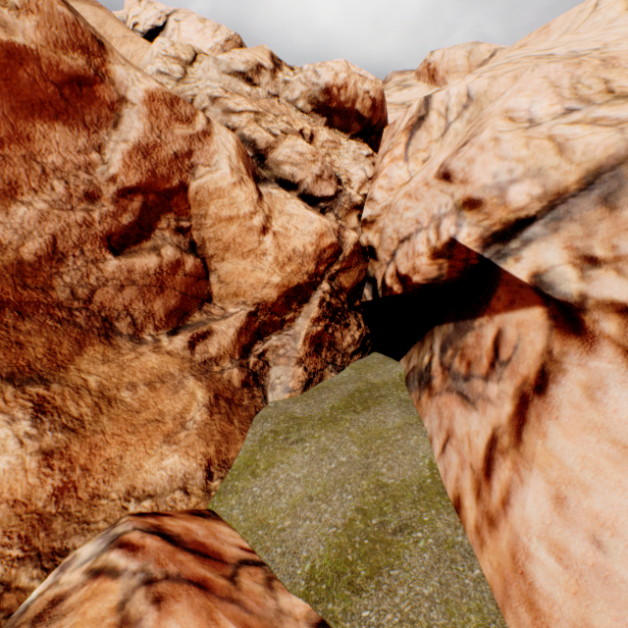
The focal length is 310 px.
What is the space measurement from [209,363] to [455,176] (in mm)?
7185

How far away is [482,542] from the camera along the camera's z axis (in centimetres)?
488

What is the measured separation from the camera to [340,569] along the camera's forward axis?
17.0ft

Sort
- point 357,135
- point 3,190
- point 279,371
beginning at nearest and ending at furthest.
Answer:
point 3,190, point 279,371, point 357,135

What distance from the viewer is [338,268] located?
9.44m

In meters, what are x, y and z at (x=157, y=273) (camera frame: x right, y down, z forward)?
(-3.48, -0.90, 6.98)

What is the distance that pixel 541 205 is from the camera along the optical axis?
16.6 ft

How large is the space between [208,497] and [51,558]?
2.73 metres

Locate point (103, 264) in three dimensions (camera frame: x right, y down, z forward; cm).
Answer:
(-411, -97, 612)

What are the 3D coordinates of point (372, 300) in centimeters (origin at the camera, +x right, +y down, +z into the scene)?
(202, -46, 1086)

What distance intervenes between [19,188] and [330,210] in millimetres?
7308

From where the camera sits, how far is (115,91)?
5.73 metres

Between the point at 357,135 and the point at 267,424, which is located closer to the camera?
the point at 267,424

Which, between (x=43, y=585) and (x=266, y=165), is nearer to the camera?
(x=43, y=585)

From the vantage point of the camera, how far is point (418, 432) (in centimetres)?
769

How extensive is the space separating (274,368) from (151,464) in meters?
4.37

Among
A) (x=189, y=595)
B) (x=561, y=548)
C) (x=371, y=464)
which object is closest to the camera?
(x=561, y=548)

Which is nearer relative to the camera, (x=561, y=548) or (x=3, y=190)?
(x=561, y=548)

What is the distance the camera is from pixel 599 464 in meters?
3.57

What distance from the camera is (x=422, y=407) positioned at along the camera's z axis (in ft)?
27.4

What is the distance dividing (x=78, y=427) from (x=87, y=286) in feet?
8.47

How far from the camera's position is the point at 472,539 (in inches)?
201

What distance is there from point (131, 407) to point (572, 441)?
23.5 feet
